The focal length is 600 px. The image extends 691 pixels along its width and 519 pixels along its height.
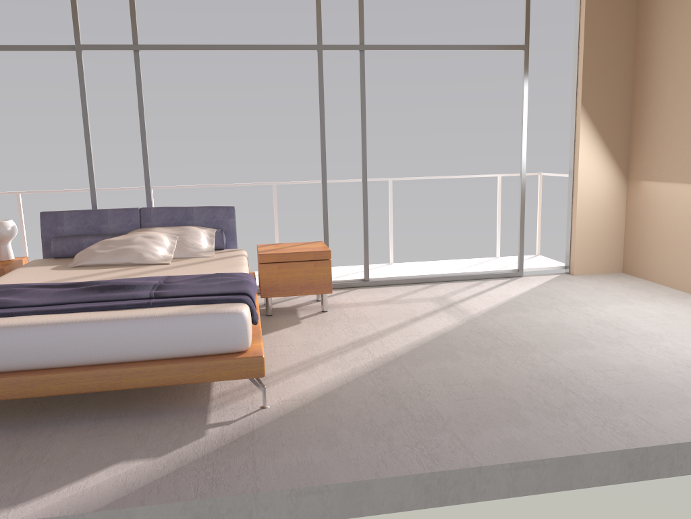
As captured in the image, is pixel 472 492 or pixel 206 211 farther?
pixel 206 211

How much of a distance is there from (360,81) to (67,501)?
4.60 m

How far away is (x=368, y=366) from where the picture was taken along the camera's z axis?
13.0ft

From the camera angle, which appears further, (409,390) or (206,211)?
(206,211)

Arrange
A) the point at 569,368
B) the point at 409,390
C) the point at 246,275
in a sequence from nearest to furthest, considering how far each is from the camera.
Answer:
the point at 409,390 → the point at 569,368 → the point at 246,275

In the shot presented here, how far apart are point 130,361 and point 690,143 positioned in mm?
5164

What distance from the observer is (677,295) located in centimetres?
558

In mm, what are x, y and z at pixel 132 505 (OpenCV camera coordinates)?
(-877, 1014, 2466)

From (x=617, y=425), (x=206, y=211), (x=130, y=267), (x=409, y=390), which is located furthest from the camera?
(x=206, y=211)

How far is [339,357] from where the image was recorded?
416cm

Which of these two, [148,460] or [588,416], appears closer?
[148,460]

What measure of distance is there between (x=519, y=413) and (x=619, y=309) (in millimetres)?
2441

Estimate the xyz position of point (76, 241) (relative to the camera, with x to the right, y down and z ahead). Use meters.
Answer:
(-2.29, -0.15, 5.10)

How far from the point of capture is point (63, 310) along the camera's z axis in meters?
3.33

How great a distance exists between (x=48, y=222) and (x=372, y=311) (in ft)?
9.68

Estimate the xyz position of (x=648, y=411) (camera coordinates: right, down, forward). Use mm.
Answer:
(1619, 810, 3201)

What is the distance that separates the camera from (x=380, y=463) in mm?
2741

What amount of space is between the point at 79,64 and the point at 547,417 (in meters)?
4.92

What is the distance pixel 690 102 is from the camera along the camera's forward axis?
5491 millimetres

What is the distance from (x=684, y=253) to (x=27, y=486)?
563 cm

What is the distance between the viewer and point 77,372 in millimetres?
3165

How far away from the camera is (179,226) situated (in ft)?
17.3

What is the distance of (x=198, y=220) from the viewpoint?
544cm
